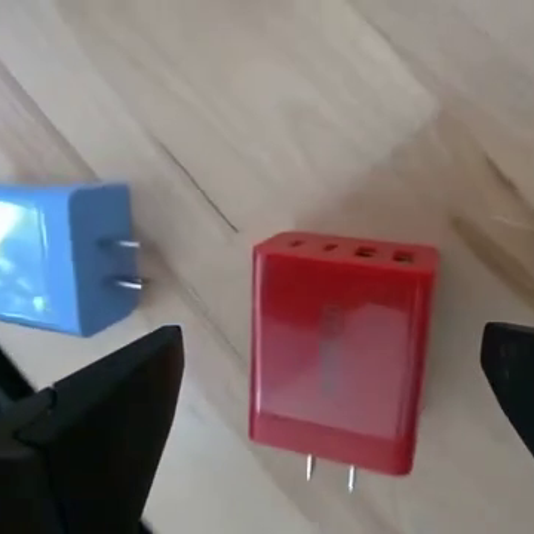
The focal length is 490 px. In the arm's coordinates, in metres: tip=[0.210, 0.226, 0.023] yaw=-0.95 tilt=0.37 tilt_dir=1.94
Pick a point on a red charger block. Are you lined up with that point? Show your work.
Red charger block: at (343, 349)
Where the gripper would land: (346, 338)
Offset right in the image: about -0.001 m
Offset up in the image: about -0.003 m
Image right, in the arm's axes = (cos(yaw), sin(yaw)) = (cos(-0.95), sin(-0.95)) = (0.582, -0.813)
Image up, in the arm's axes = (-sin(yaw), cos(yaw)) = (0.813, 0.582)
Move = offset right * image right + offset up * image up = -0.001 * (0.582, -0.813) + (-0.003) * (0.813, 0.582) = (-0.003, -0.001) m
New position = tip + move = (0.210, 0.226) + (-0.003, -0.001) = (0.207, 0.225) m
Distance to move = sqrt((-0.003)^2 + (-0.001)^2) = 0.003 m
Lined up (within 0.02 m)? 0.003 < 0.02, so yes
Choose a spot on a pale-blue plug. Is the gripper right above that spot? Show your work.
Pale-blue plug: at (36, 278)
Where the gripper would land: (346, 338)
Offset right in the image: about -0.096 m
Offset up in the image: about 0.005 m
Image right, in the arm's axes = (cos(yaw), sin(yaw)) = (cos(-0.95), sin(-0.95)) = (0.582, -0.813)
Image up, in the arm's axes = (-sin(yaw), cos(yaw)) = (0.813, 0.582)
Move = offset right * image right + offset up * image up = -0.096 * (0.582, -0.813) + 0.005 * (0.813, 0.582) = (-0.052, 0.081) m
New position = tip + move = (0.210, 0.226) + (-0.052, 0.081) = (0.158, 0.307) m
Distance to move = sqrt((-0.052)^2 + 0.081^2) = 0.096 m
Lined up (within 0.02 m)? 0.096 >= 0.02, so no
